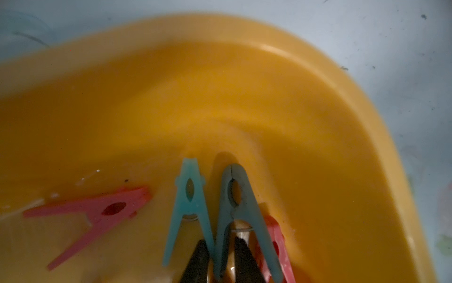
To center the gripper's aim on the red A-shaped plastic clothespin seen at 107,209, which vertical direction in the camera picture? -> Up.
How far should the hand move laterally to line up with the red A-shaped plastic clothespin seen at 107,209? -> Left 5.9 centimetres.
